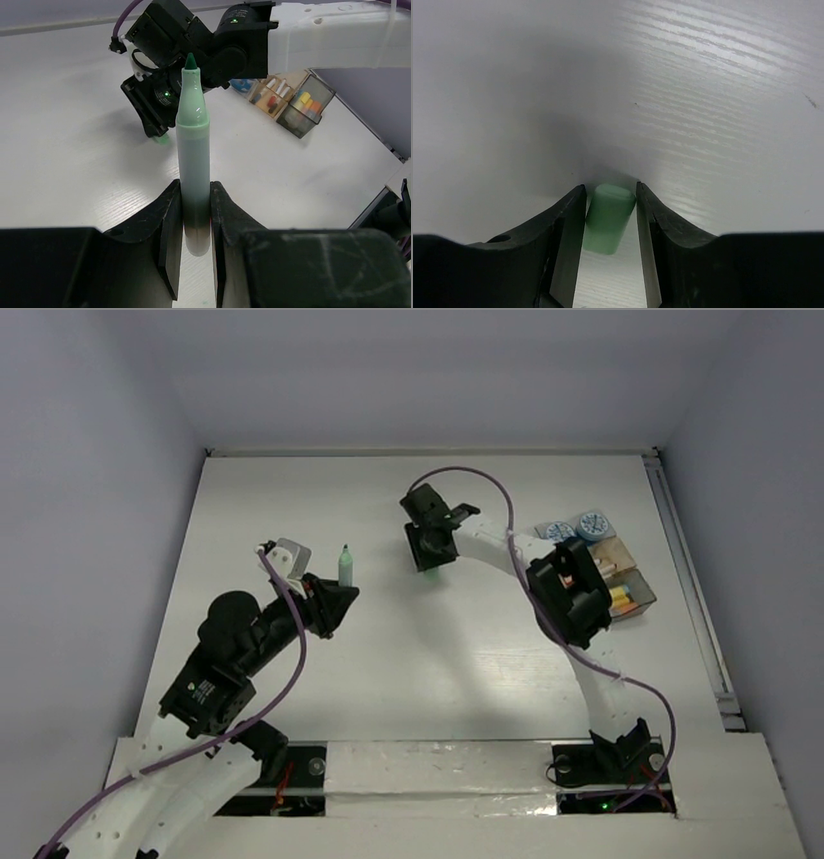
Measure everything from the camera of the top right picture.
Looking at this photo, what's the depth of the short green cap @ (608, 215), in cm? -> Roughly 14.0 cm.
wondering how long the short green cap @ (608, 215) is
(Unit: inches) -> Best guess, 1.7 in.
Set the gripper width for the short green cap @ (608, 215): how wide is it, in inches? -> Looks like 0.9 in.
